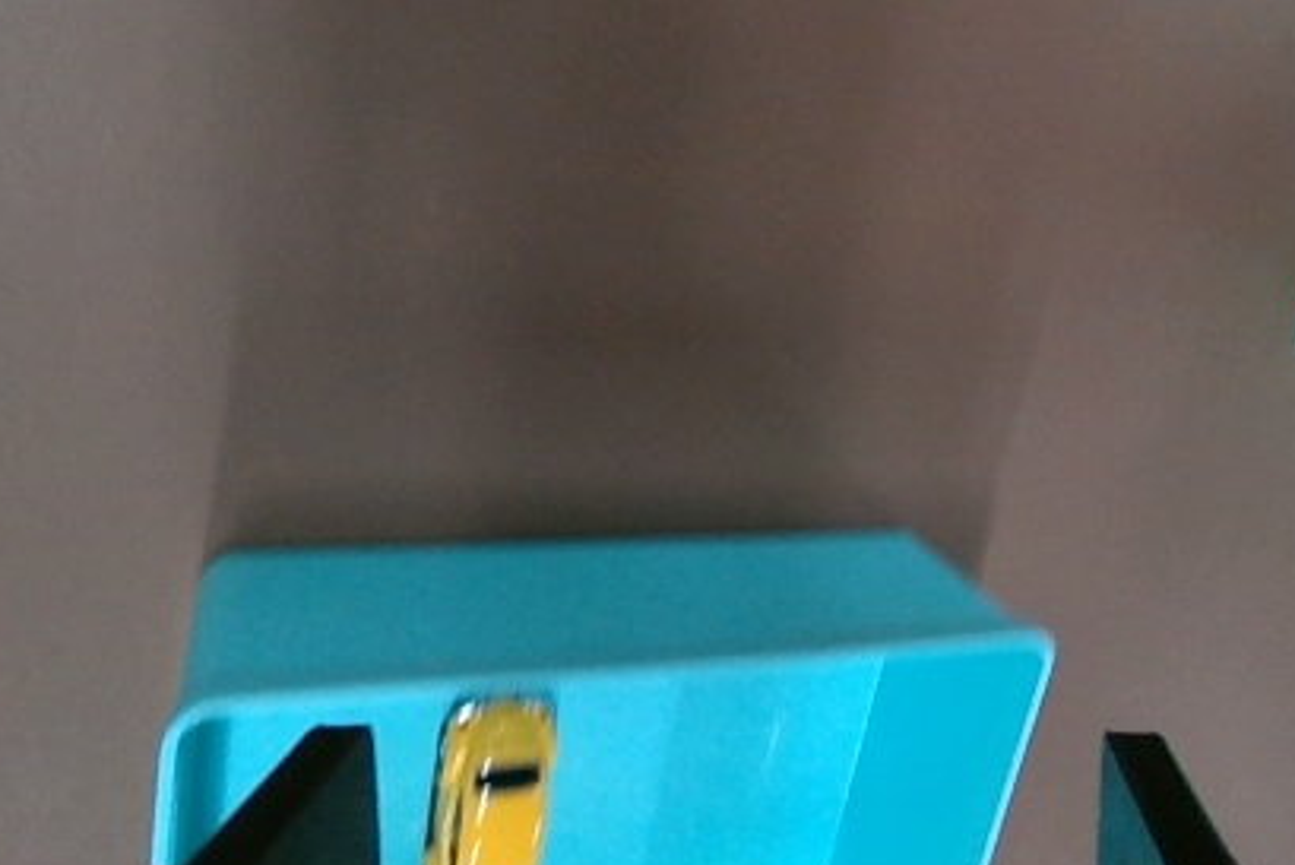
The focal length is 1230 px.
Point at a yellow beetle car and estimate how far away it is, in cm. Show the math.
Location: (498, 752)
Edge pixels: (435, 804), (545, 819)
Size in the image = √((545 − 435)² + (819 − 804)²) = 111 px
Actual size ≈ 4.5 cm
Distance = focal length × actual size ÷ size in the image = 1230 × 4.5 ÷ 111 = 49.9 cm
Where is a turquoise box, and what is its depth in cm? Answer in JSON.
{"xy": [793, 711], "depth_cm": 58.1}
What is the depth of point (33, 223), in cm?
38.0
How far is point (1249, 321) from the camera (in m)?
0.628
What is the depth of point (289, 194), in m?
0.410
